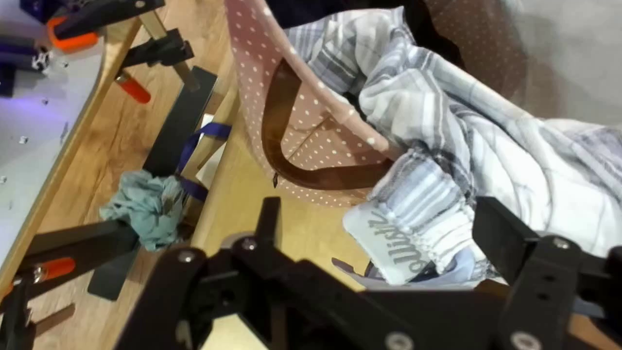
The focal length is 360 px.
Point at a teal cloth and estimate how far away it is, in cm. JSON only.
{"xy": [146, 204], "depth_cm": 86.9}
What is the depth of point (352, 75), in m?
0.325
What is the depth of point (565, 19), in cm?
38.3
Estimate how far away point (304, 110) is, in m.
0.241
